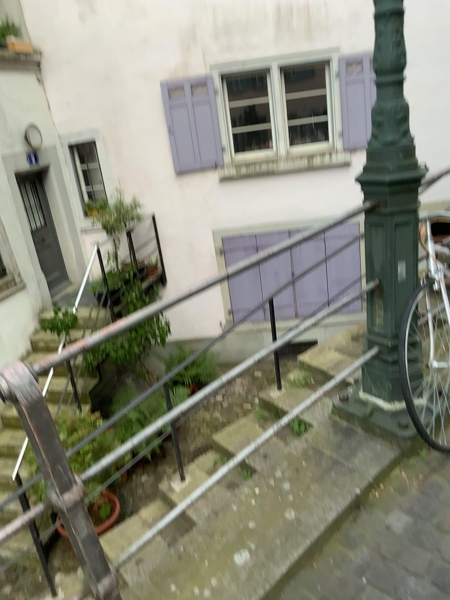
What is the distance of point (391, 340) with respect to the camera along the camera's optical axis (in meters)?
2.00

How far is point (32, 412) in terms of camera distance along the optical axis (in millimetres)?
1094

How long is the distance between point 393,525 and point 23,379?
53.6 inches

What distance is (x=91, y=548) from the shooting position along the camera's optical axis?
1262 mm

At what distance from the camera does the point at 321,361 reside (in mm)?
4484

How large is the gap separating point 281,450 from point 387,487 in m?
0.44

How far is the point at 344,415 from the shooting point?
2.14m

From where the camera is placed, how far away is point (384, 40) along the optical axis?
168 cm

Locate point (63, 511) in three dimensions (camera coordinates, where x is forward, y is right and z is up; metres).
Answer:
(1.20, -0.39, -0.51)

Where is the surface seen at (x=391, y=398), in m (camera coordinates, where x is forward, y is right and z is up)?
(2.09, 0.70, -0.42)

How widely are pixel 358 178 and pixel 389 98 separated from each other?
0.29m

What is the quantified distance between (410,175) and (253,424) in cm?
268

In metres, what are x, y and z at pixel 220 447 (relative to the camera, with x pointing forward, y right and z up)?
(3.92, -0.04, -1.18)

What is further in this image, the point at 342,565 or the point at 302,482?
the point at 302,482

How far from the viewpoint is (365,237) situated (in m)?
1.92

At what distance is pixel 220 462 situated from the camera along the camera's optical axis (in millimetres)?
3812

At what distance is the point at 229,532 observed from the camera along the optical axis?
175cm

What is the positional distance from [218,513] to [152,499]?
2.15m

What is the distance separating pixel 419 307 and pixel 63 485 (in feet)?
5.02
